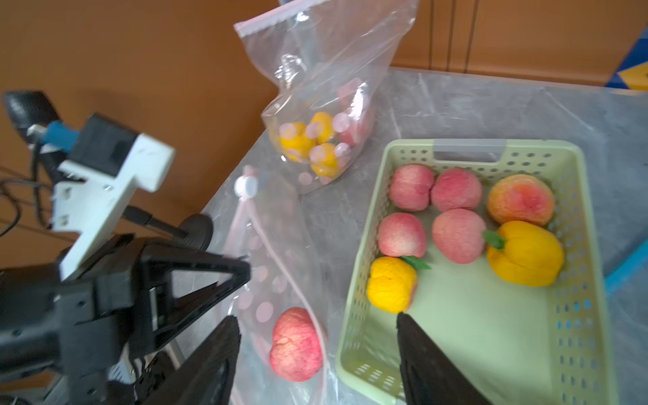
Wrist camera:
Question: Any idea how wide the peach @ (296,345) is?
A) 0.030 m
B) 0.077 m
C) 0.019 m
D) 0.048 m
Answer: D

Question: Estimate the camera's range to the peach @ (296,345).
A) 0.101 m
B) 0.919 m
C) 0.441 m
D) 0.211 m
Answer: D

